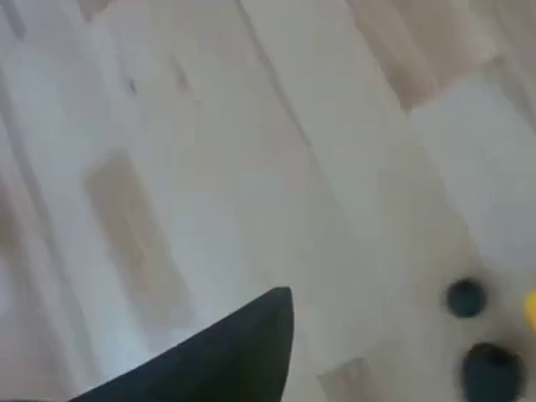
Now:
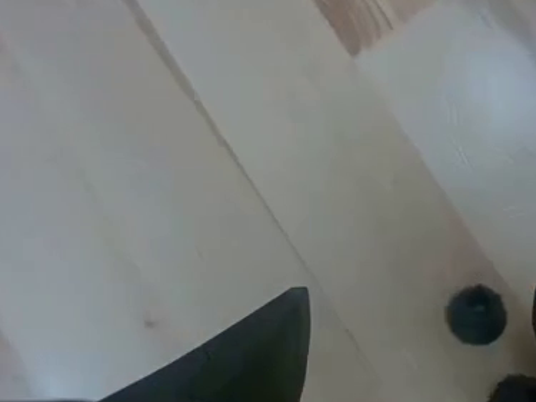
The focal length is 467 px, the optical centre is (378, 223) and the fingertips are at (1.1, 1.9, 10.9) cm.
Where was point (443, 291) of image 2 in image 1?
[443, 279]
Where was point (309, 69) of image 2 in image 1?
[376, 117]
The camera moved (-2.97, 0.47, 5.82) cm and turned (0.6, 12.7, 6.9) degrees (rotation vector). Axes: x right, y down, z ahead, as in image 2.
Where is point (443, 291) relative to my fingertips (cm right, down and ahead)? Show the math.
Match in image 1: (443, 279)
Lens distortion: small
Corrected for the turn = (443, 279) rotated by (-0.6, -12.7, -6.9) degrees = (346, 282)
Disparity in x = 346 - 443 = -97 px
Pixels from centre = 346 - 378 = -32 px
Depth = (focal length · move right - pixels from centre · move ahead) / disparity = (467 · (-2.97) - (-32) · 5.82) / (-97) = (-1386.99 - (-186.24)) / (-97) = -1200.75 / (-97) = 12.4 cm
Right of the camera = (x - centre x) · depth / focal length = (443 - 378) · 12.4 / 467 = 1.7 cm
Down from the camera = (y - centre y) · depth / focal length = (291 - 223) · 12.4 / 467 = 1.8 cm
From the fingertips = (right, down, depth) - fingertips = (1.7, 1.8, 12.4) - (1.1, 1.9, 10.9) = (0.6, -0.1, 1.5) cm
Between the fingers? maybe
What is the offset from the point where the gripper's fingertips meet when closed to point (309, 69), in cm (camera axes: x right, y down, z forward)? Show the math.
Match in image 1: (376, 117)
Lens distortion: small
Corrected for the turn = (376, 117) rotated by (-0.6, -12.7, -6.9) degrees = (258, 127)
Disparity in y = 127 - 69 = 58 px
Pixels from centre = 127 - 223 = -96 px
Depth = (focal length · move down - pixels from centre · move ahead) / disparity = (467 · 0.47 - (-96) · 5.82) / 58 = (219.49 - (-558.72)) / 58 = 778.21 / 58 = 13.4 cm
Right of the camera = (x - centre x) · depth / focal length = (309 - 378) · 13.4 / 467 = -2.0 cm
Down from the camera = (y - centre y) · depth / focal length = (69 - 223) · 13.4 / 467 = -4.4 cm
From the fingertips = (right, down, depth) - fingertips = (-2.0, -4.4, 13.4) - (1.1, 1.9, 10.9) = (-3.1, -6.3, 2.5) cm
Between the fingers? no
